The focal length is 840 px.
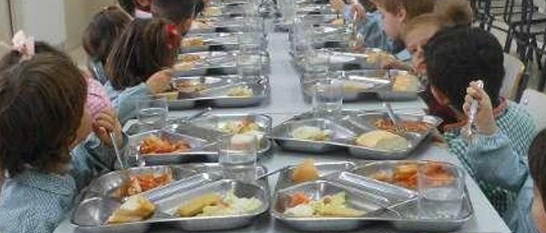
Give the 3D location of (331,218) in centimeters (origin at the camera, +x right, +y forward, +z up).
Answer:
(11, 165, -20)

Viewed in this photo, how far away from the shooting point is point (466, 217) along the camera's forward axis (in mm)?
1625

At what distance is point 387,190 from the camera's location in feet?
6.13

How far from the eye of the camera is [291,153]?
7.31 ft

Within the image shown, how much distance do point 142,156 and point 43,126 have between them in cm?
38

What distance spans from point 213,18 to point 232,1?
31.6 inches

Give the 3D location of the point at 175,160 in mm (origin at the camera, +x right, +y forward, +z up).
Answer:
(-252, 2188, -114)

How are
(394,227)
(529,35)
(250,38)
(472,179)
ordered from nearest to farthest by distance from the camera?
(394,227) → (472,179) → (250,38) → (529,35)

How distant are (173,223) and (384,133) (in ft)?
2.31

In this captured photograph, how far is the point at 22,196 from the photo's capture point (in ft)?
6.12

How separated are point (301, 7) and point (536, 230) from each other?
3499mm

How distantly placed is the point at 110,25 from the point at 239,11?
1.72 m

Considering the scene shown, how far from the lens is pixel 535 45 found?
6.33m

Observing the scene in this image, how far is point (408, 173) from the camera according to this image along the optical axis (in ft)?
6.34

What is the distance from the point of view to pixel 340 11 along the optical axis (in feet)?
15.6

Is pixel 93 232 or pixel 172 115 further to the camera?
pixel 172 115

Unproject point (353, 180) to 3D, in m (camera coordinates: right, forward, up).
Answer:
(0.19, 1.95, -0.15)

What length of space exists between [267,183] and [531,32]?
5139 mm

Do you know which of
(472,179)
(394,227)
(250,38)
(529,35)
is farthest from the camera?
(529,35)

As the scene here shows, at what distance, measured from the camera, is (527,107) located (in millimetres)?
2649

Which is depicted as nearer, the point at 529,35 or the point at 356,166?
the point at 356,166

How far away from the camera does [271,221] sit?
1.75 metres
